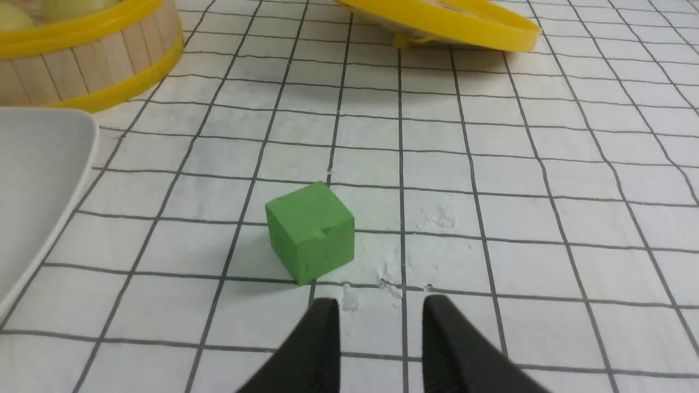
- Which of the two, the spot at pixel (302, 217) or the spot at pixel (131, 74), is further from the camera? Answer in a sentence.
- Checking the spot at pixel (302, 217) against the spot at pixel (131, 74), the farther from the camera turns out to be the spot at pixel (131, 74).
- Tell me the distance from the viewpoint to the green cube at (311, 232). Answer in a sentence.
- In camera coordinates, the green cube at (311, 232) has a depth of 9.6 inches.
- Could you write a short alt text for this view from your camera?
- A green cube sits on a white surface with a dark grid, with a dark gripper in front and containers around the edges.
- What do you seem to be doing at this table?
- I seem to be reaching toward a small block on the table, probably to pick it up.
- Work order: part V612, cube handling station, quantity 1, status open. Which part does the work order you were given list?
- V612
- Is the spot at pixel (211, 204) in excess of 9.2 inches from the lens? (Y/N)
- Y.
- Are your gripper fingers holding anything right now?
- No, they're empty.
